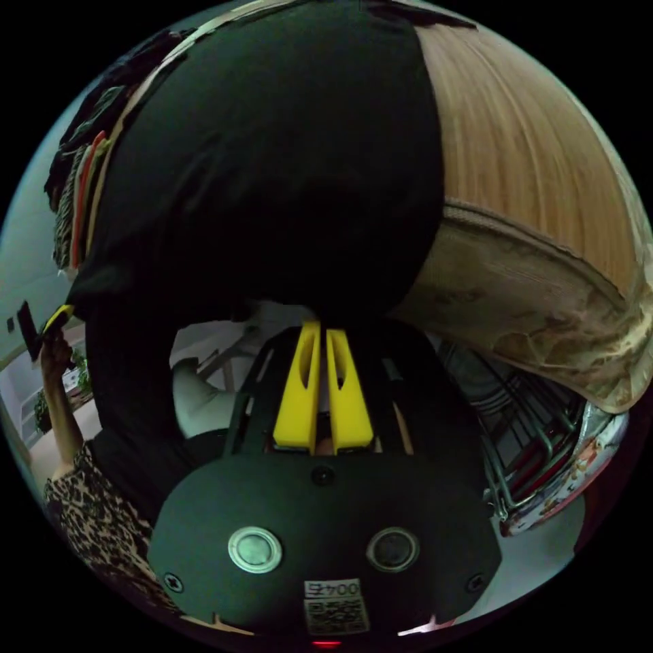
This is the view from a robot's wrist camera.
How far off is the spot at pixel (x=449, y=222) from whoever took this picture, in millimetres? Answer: Around 80mm.
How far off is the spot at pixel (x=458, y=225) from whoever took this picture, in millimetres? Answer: Around 80mm.
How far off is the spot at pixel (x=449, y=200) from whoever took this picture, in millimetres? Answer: Around 76mm.
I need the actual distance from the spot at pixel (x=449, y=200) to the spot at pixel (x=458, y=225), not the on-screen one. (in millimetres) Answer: Looks like 15mm.
